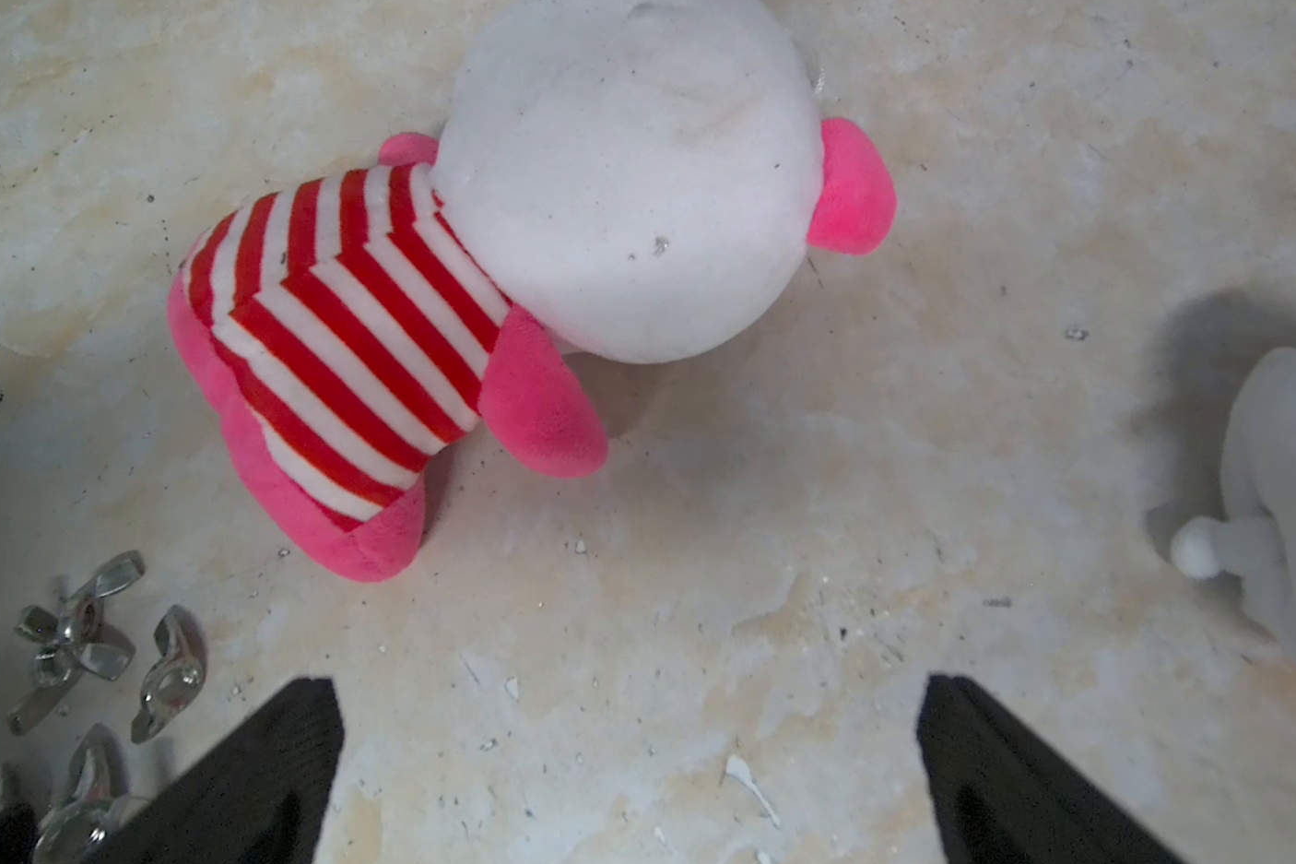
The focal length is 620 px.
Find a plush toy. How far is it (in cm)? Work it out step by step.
Location: (635, 182)
Opposite edges: (239, 472), (788, 35)
Span in pixels = √((788 − 239)² + (472 − 35)²) = 702 px
Actual span ≈ 17.3 cm
Distance = focal length × actual span / span in pixels = 620 × 17.3 / 702 = 15.3 cm
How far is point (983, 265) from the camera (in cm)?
21.2
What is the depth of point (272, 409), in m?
0.145
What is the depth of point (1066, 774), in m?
0.069
